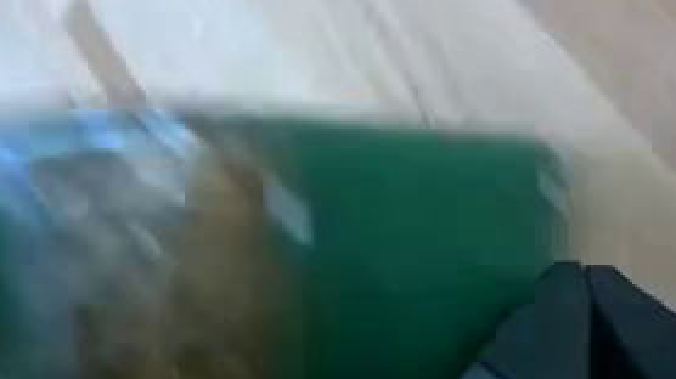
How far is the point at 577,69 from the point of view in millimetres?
128

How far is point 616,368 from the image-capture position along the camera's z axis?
0.254 ft

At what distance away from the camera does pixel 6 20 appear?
22.7 cm

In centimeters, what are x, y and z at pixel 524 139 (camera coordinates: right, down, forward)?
(3.2, -0.9, 13.2)

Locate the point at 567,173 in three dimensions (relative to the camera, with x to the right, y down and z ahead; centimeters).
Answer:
(3.9, -0.3, 12.9)

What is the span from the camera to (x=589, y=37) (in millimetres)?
126

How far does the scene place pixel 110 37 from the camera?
0.201m

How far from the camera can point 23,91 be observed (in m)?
0.222

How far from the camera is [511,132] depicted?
0.135m

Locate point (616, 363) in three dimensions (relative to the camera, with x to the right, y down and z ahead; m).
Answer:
(0.028, 0.018, 0.077)

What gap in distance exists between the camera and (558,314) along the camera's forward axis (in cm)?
8.4

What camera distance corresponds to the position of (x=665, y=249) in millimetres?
119

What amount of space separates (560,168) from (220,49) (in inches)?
3.31
